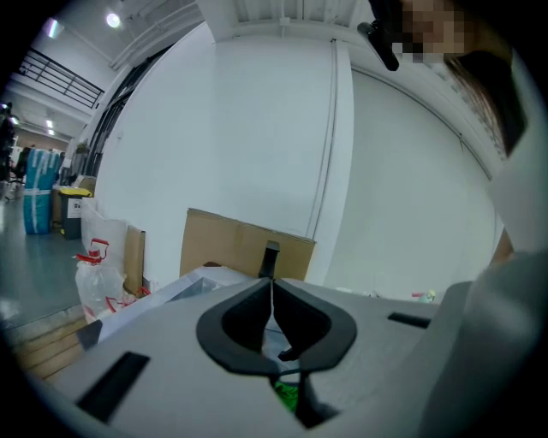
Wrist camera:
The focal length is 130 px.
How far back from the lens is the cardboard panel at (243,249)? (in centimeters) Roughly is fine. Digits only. 53
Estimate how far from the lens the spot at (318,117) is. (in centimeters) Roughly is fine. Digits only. 55
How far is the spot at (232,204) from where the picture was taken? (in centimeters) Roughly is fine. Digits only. 58
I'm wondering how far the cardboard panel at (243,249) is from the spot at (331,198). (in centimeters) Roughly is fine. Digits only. 43
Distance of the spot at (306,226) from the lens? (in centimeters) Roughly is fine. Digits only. 54
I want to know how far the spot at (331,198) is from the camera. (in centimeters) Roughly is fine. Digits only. 51
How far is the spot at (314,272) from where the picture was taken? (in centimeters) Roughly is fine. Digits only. 51
